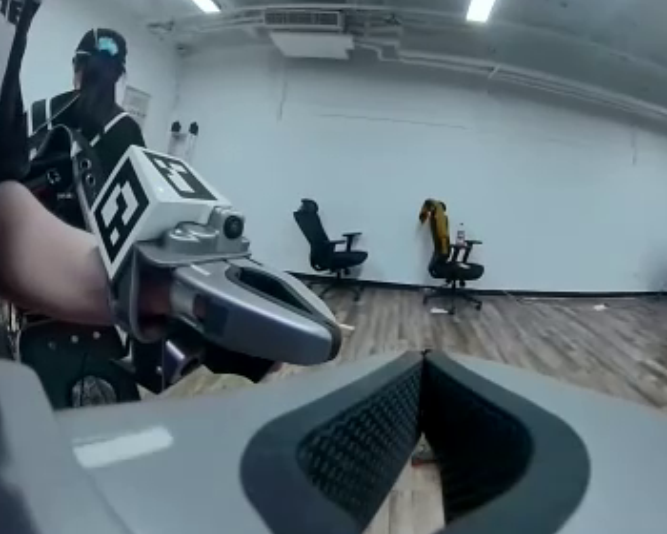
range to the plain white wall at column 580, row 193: 110.3 in
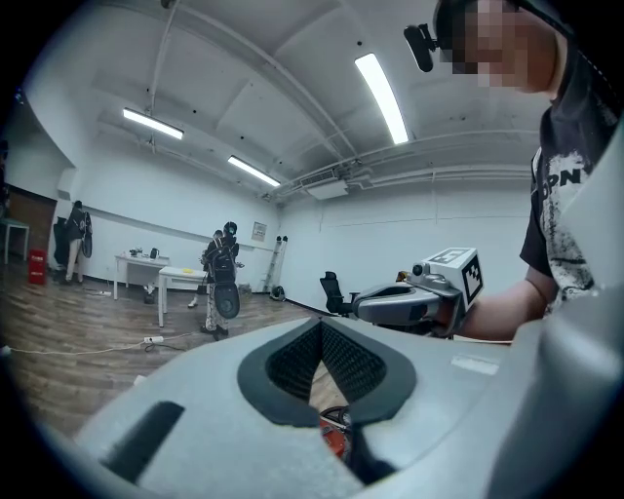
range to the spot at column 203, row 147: 96.0 in
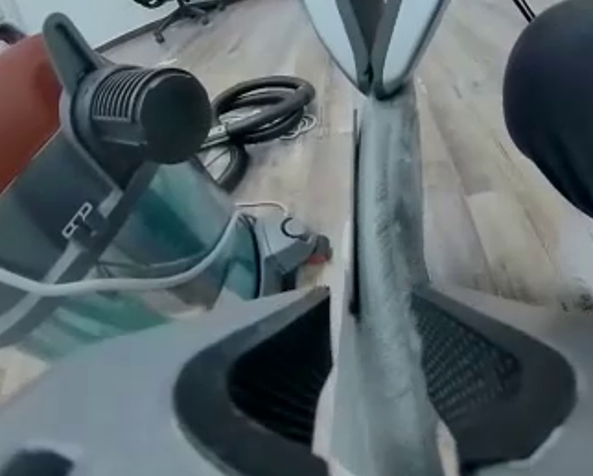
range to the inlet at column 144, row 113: 4.8 in
